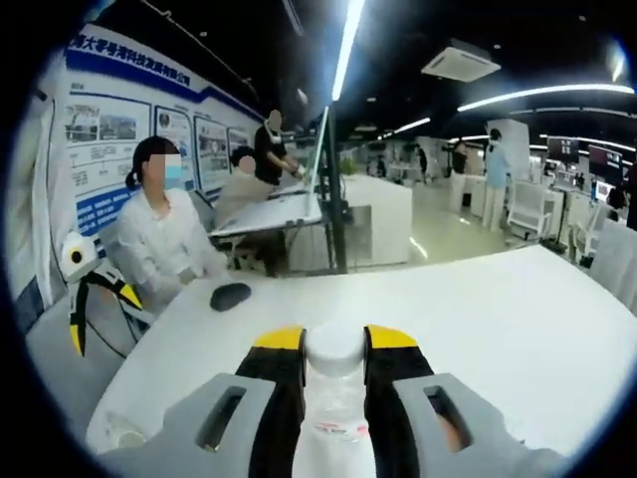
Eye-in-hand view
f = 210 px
**Question:** In the actual world, point (x=351, y=123) is how far from the black mouse at (x=231, y=295)?
**Answer:** Around 5.10 metres.

**Question:** Find the real distance, not the image one, between the seated person at (x=164, y=249) and point (x=187, y=300).
**Answer:** Around 0.41 metres.

**Question:** I'm trying to figure out if the seated person at (x=164, y=249) or the black mouse at (x=231, y=295) is closer to the camera. Which?
**Answer:** The black mouse.

**Question:** What's the distance from my viewpoint to point (x=375, y=113)?
**Answer:** Around 4.44 metres.

**Question:** Estimate the real-world distance between point (x=379, y=288) and point (x=375, y=113).
**Answer:** Around 5.12 metres.

